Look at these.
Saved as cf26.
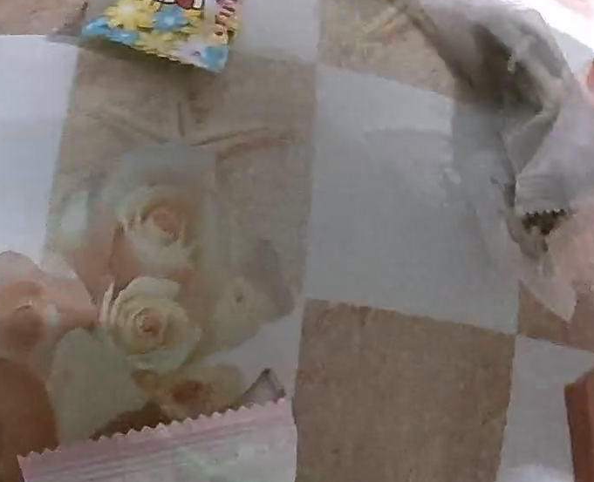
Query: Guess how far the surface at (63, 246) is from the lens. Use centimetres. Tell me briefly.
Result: 12.5 cm, roughly.
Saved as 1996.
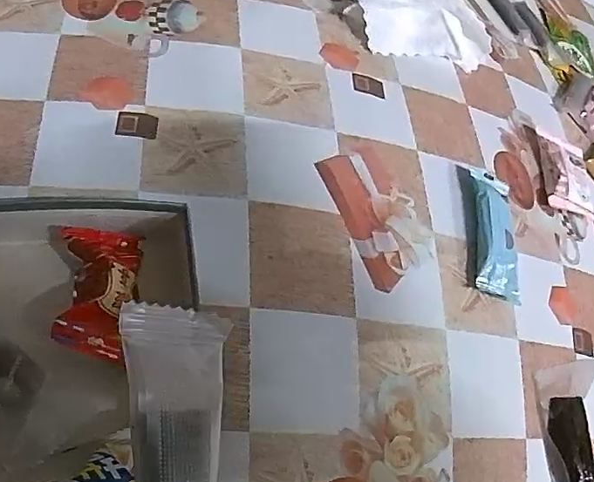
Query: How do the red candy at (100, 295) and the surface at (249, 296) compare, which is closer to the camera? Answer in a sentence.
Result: The closer one is the red candy at (100, 295).
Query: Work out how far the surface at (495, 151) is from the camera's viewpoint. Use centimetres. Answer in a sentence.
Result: That's 42.4 cm.
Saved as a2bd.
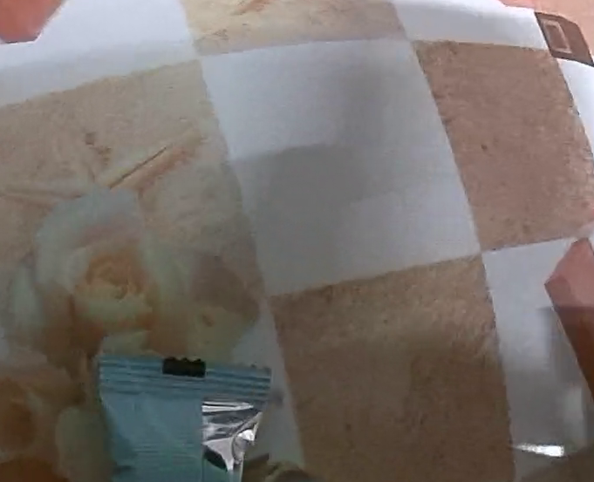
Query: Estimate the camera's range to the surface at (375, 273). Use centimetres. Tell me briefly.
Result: Looks like 14.1 cm.
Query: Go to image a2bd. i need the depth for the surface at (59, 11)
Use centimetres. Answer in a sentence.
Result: It's about 13.2 cm away.
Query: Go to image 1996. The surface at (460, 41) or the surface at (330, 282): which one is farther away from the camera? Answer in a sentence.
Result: The surface at (460, 41), it's more distant.
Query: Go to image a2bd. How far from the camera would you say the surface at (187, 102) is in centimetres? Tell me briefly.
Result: Around 13.6 cm.
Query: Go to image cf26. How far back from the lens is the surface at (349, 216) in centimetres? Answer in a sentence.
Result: The depth is 14.6 cm.
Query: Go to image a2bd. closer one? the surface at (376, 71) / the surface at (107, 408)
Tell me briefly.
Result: The surface at (107, 408), it seems.
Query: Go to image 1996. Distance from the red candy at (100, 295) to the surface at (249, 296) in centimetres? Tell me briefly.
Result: 8.6 cm or so.
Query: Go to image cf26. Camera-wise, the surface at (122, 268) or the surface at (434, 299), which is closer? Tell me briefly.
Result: the surface at (122, 268)
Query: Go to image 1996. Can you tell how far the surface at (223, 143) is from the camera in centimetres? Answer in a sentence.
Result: I'd estimate 33.2 cm.
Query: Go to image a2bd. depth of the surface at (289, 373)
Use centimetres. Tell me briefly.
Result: Somewhere near 13.0 cm.
